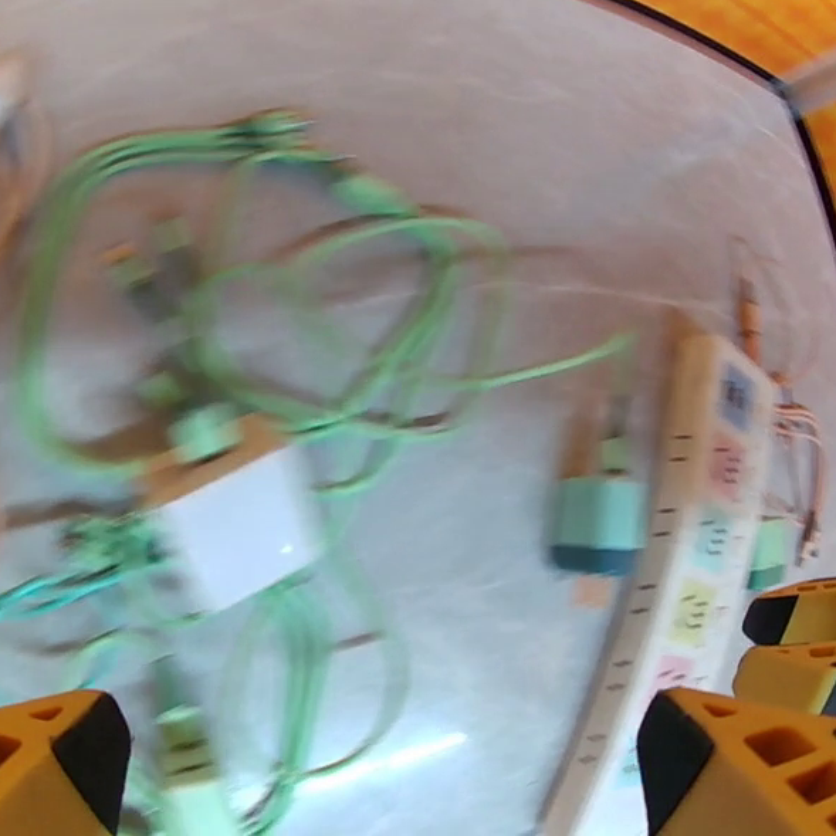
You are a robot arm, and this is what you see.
Reading this photo left to right like a line of text, which comes first, the white adapter near <233, 530> or the white power strip near <696, 541>?
the white adapter
Would the white adapter near <233, 530> be in the half of this photo touching the neighbouring image if the neighbour went on the right?
no
To nudge the teal plug near <598, 520> with the gripper, which way should the gripper head, right or left, from the camera's view?
right
Could a small rightward step, from the camera's view, help line the gripper up with the white power strip near <696, 541>?
yes
